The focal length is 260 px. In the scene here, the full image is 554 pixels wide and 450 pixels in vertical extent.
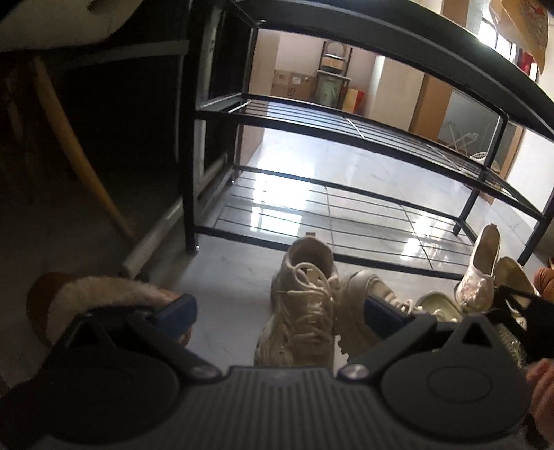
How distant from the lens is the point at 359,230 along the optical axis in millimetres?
640

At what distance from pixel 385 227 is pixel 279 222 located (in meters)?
0.304

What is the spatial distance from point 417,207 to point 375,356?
809 mm

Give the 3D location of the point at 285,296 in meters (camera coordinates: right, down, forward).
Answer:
(0.011, 0.079, 0.328)

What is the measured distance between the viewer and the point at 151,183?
2.106 ft

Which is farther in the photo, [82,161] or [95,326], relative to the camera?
[82,161]

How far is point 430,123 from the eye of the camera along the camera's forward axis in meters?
2.256

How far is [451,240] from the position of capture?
2.283 ft

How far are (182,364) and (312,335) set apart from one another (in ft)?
0.815

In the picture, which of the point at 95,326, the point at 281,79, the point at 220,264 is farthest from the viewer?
the point at 281,79

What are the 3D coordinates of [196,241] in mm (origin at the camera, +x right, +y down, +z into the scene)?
(-150, 10, 467)

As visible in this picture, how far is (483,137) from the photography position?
2.049 m

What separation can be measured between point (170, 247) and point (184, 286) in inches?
4.12

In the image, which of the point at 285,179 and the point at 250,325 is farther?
the point at 285,179

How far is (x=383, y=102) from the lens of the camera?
232.2cm

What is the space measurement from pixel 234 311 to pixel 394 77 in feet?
9.220

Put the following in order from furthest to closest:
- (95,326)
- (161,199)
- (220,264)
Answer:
1. (161,199)
2. (220,264)
3. (95,326)

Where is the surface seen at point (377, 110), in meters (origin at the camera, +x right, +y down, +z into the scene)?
(1.091, -1.345, 2.395)

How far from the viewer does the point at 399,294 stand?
1.549ft

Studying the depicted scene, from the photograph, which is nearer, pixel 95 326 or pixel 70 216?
pixel 95 326

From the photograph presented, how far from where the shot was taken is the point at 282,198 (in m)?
0.695

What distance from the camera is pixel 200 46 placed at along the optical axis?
25.8cm

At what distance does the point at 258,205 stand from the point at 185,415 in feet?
2.025
